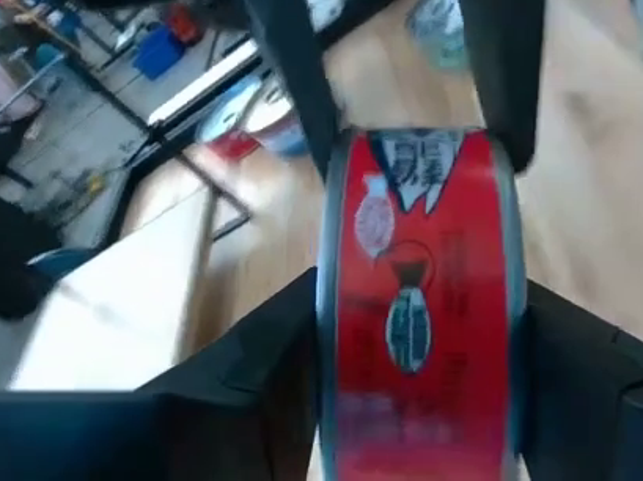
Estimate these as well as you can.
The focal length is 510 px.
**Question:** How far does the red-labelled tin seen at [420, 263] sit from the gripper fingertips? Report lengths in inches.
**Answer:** 1.0 inches

